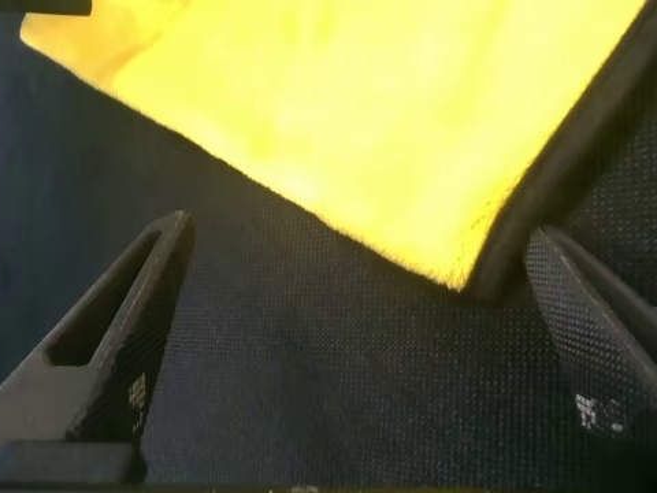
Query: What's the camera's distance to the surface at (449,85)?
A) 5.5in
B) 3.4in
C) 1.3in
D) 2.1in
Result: A) 5.5in
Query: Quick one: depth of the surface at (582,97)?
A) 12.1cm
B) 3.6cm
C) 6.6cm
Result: A) 12.1cm
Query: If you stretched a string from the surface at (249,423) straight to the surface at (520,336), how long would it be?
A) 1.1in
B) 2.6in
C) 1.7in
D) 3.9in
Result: D) 3.9in
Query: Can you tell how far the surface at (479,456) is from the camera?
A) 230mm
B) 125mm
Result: B) 125mm
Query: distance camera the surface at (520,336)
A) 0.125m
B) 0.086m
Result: A) 0.125m
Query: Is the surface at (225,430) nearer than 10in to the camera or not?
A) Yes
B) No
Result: A) Yes
